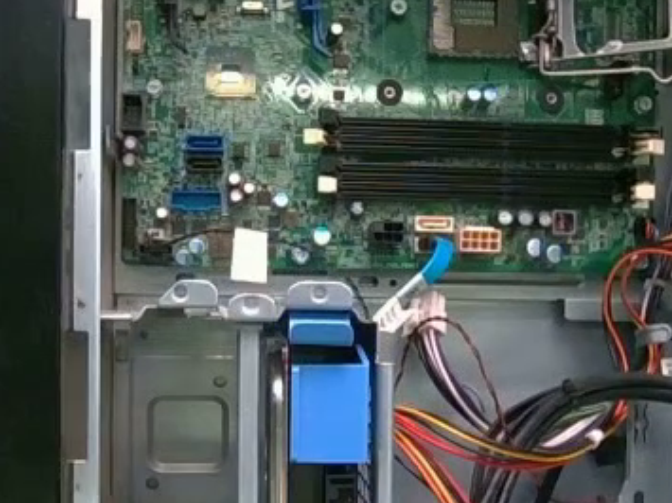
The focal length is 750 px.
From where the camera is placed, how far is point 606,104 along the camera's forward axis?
14.39 inches

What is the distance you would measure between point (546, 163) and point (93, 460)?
254mm

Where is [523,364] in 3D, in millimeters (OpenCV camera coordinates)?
(90, 55, 363)

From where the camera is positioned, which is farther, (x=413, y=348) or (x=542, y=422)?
(x=413, y=348)

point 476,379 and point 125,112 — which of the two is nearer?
point 125,112

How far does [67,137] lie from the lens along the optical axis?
184mm

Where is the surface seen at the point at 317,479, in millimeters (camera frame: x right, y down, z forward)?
(-5, 62, 200)

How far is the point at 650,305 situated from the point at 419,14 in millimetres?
170

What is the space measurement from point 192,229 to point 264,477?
0.162 meters

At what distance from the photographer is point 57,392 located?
17.5cm

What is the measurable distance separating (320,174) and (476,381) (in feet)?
0.411

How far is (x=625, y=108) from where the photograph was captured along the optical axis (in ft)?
1.201

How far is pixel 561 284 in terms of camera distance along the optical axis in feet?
1.204

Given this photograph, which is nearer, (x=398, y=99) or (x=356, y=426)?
(x=356, y=426)

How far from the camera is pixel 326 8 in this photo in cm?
35.5

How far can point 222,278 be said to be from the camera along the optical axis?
33.9 centimetres

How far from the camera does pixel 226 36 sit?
34.9 centimetres

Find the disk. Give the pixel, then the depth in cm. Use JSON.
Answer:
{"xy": [328, 409], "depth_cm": 19.8}
